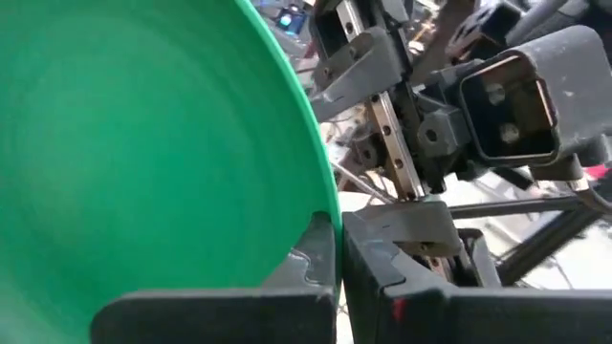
Query: What's the range from the camera to the surface at (x=75, y=191)?
Result: 154 mm
Query: Does the surface at (x=507, y=103) appear deeper in the image than the surface at (x=346, y=263)? (Y/N)
Result: Y
Query: Compare the depth of the surface at (x=81, y=88) and the surface at (x=405, y=135). Which is farther?
Result: The surface at (x=405, y=135)
Query: How far off is the surface at (x=461, y=131) from whoever took this picture?
Result: 153 mm
Query: how far away is the surface at (x=10, y=231) from the camera in this shot
Result: 148 mm
Query: what's the real distance the surface at (x=461, y=131) to the surface at (x=346, y=263)
Result: 105 mm
